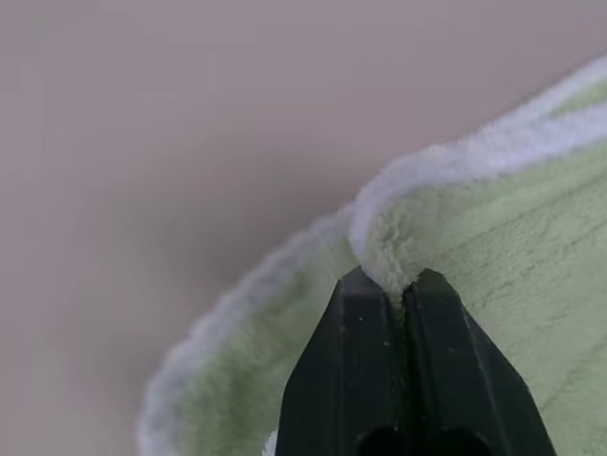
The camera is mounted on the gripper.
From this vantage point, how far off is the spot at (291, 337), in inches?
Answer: approx. 3.8 inches
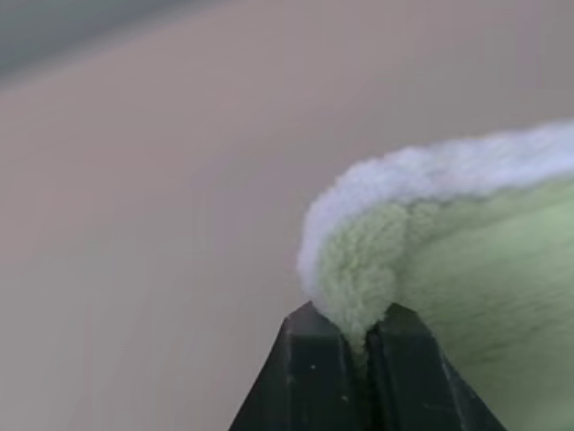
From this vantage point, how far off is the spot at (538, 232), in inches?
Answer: approx. 3.6 inches
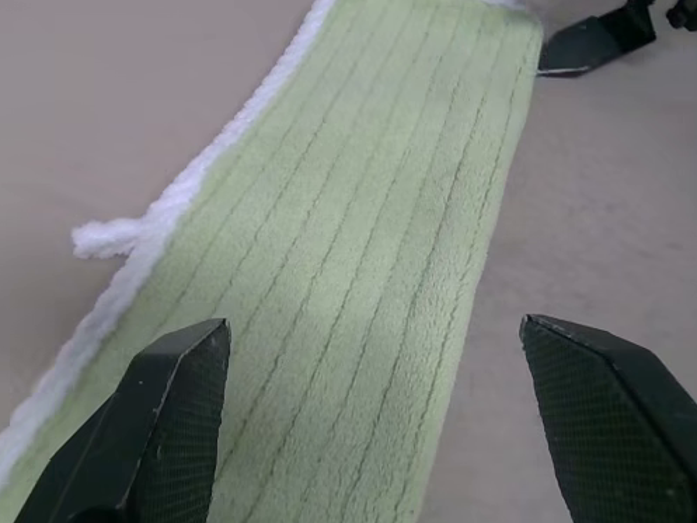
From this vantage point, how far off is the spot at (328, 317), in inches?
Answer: approx. 6.7 inches
